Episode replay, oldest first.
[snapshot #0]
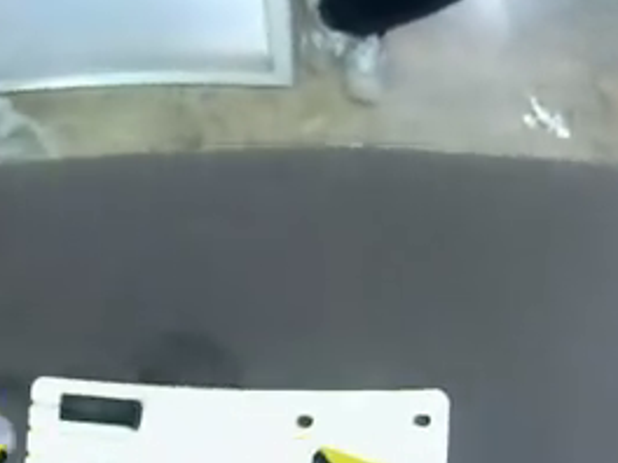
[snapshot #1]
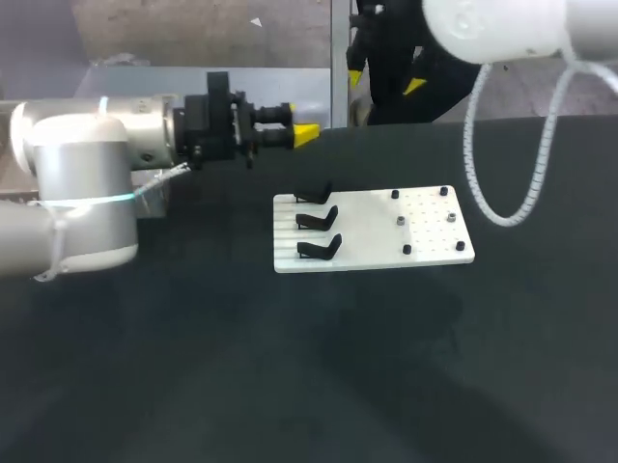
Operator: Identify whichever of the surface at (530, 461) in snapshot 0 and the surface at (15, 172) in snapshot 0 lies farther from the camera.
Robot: the surface at (15, 172) in snapshot 0
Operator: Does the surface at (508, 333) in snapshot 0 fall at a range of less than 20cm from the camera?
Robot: no
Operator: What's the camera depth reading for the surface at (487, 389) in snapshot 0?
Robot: 32.6cm
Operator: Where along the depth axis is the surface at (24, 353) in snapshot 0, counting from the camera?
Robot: 32.1cm
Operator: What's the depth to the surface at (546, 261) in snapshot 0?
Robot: 36.2cm
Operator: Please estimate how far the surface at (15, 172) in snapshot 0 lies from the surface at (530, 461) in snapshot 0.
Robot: 47.9cm
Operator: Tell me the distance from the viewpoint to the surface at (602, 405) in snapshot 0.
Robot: 32.2cm
